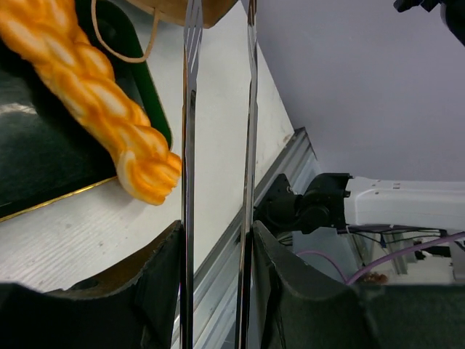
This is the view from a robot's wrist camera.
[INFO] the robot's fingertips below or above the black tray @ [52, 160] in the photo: Below
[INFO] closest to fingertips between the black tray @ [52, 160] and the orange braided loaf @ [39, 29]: The black tray
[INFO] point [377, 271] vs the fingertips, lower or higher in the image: Lower
